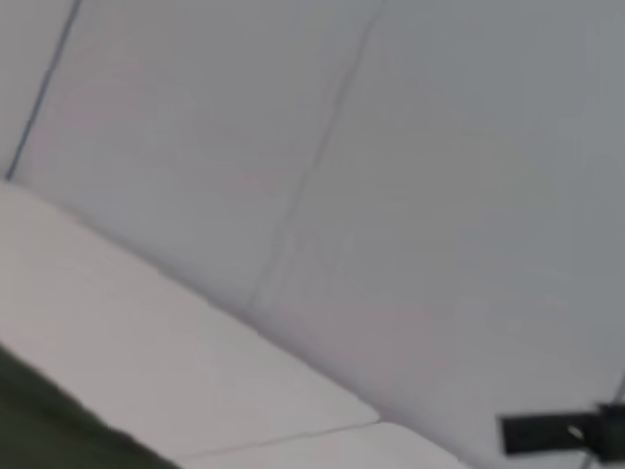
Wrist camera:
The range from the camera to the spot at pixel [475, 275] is 928 millimeters.
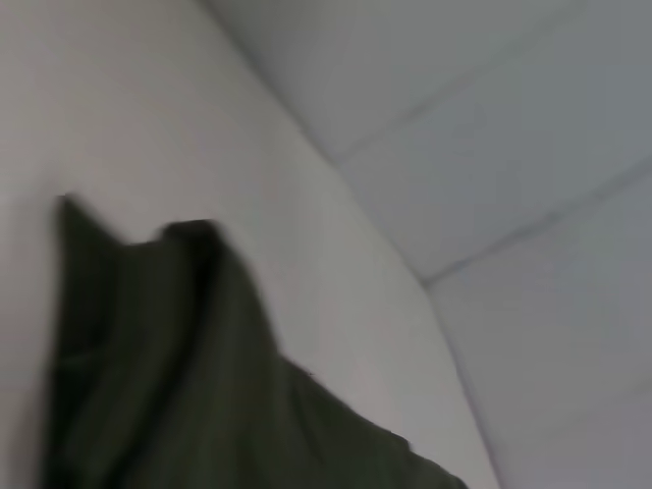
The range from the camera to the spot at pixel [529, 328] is 1162 millimeters.
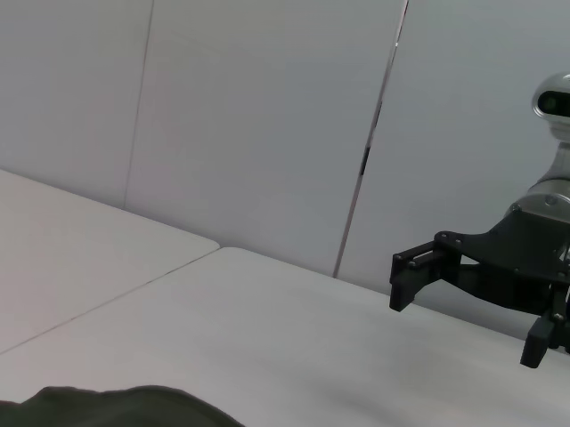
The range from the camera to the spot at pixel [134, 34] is 882 millimeters.
